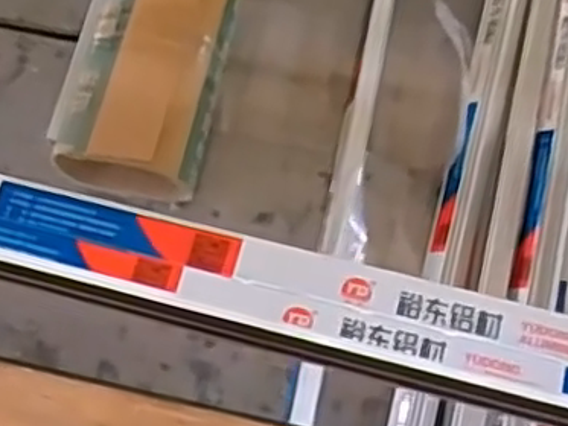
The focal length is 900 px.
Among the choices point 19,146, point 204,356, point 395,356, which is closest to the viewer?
point 395,356

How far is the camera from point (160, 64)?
812 mm

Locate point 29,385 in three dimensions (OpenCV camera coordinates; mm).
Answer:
(-161, 110, 554)

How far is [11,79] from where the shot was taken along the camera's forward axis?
893mm

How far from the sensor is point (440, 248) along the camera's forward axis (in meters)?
0.792

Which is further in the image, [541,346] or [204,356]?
[204,356]

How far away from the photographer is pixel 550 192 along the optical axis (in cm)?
79.5

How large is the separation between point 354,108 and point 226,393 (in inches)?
11.44

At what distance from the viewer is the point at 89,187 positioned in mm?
820

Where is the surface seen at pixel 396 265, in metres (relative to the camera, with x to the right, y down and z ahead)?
(0.096, 0.045, 0.779)

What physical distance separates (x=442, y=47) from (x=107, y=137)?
0.360 m

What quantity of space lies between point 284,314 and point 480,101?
41.0cm

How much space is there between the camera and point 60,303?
0.809 metres

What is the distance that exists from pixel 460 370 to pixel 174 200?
38.7cm

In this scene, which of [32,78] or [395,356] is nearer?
[395,356]

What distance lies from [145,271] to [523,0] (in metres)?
0.540

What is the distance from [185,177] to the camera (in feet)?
2.683

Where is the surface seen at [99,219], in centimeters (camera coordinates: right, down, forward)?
(-11.1, 0.4, 53.2)

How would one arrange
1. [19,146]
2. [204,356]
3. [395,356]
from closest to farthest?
[395,356], [204,356], [19,146]

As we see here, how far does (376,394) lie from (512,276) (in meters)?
0.152

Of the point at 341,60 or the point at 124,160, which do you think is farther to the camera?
the point at 341,60

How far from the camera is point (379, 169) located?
34.06 inches

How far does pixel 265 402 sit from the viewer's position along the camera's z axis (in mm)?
786
